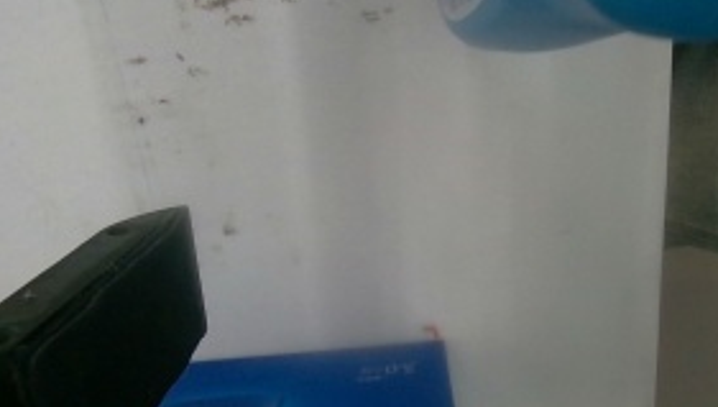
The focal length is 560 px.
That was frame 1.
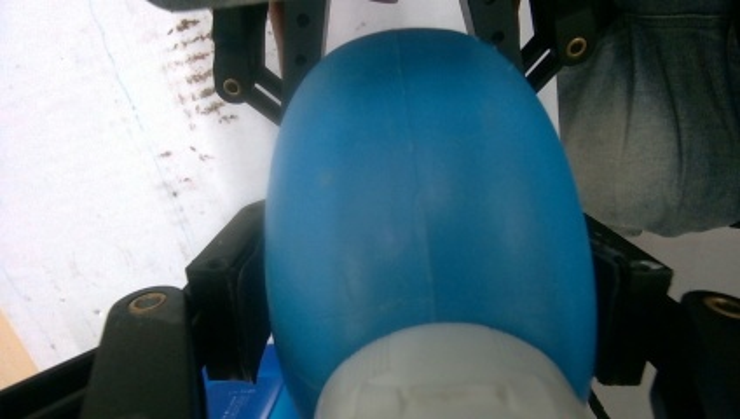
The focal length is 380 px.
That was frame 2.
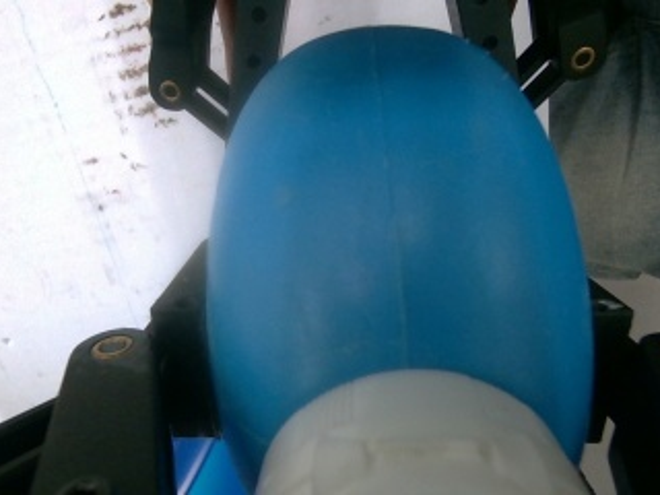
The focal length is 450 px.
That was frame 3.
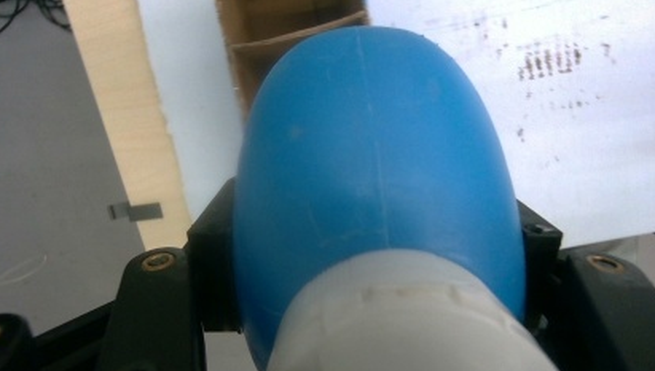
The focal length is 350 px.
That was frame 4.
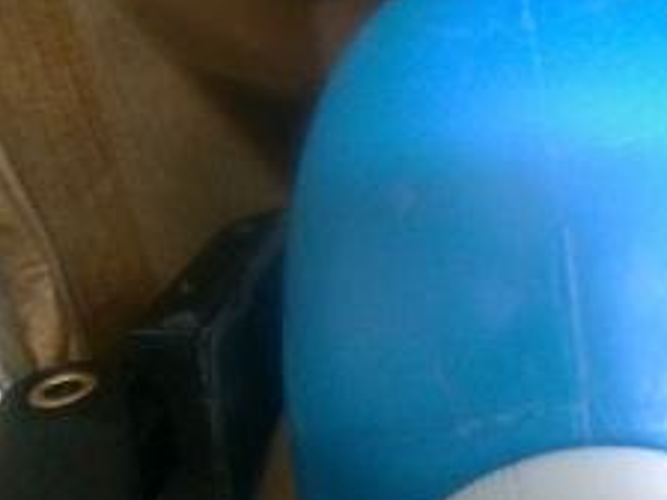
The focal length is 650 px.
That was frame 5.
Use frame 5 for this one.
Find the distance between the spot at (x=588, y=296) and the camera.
5.0cm

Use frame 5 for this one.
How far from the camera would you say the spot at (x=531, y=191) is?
5.3cm

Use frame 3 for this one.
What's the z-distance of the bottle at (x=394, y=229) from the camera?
6.6cm

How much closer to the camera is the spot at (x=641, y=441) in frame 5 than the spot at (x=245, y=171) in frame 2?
24.0cm

